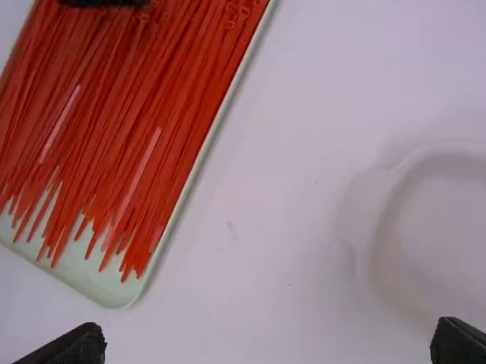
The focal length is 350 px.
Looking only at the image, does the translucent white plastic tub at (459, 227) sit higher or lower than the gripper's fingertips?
The translucent white plastic tub at (459, 227) is higher in the image.
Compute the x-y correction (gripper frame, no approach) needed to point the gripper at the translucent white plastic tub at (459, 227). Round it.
Shift 6 in to the right and 2 in down.
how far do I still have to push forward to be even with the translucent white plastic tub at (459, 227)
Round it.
The translucent white plastic tub at (459, 227): 7 in.
